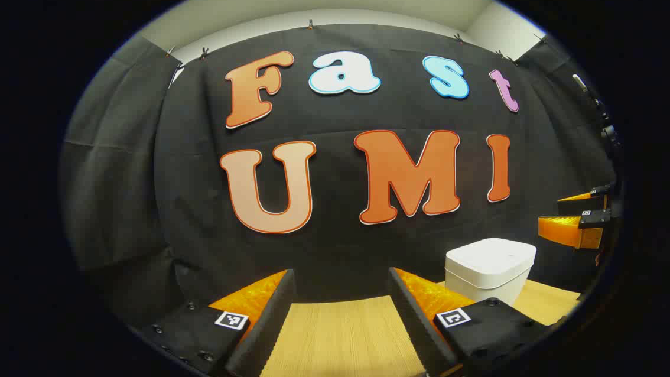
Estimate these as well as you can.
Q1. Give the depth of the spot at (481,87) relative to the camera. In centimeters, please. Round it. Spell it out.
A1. Fifty-one centimetres

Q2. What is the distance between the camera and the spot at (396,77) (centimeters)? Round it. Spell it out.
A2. Fifty-two centimetres

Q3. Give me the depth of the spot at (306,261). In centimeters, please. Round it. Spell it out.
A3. Fifty-one centimetres

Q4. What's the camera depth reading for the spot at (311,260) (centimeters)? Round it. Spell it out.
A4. Fifty-one centimetres

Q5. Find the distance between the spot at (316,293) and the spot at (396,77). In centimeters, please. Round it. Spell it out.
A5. Eighty-six centimetres

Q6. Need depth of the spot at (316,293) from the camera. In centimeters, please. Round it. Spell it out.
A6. Fifty-two centimetres

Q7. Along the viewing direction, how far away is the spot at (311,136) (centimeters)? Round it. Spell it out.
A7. Fifty-two centimetres

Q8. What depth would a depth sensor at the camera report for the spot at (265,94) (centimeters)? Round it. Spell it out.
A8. Fifty-two centimetres

